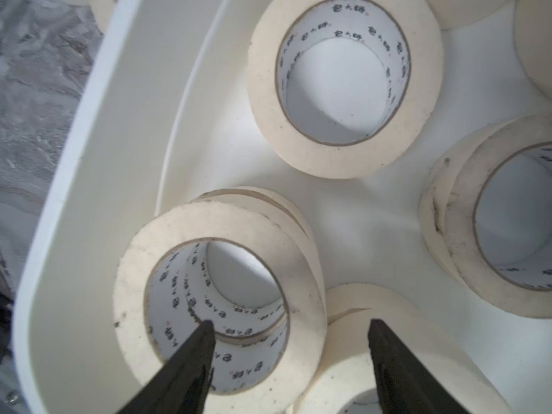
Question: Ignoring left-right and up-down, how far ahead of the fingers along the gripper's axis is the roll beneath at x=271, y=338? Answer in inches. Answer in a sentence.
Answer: The roll beneath at x=271, y=338 lies ahead of the gripper tips, along the gripper axis, by 1.3 in.

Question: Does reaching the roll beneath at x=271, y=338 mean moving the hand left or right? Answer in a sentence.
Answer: With respect to the fingers, the roll beneath at x=271, y=338 is located on the left.

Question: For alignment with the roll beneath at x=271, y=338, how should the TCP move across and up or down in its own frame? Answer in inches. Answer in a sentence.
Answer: The in-plane displacement from the gripper axis to the roll beneath at x=271, y=338 amounts to 0.6 in left and 2.0 in down.

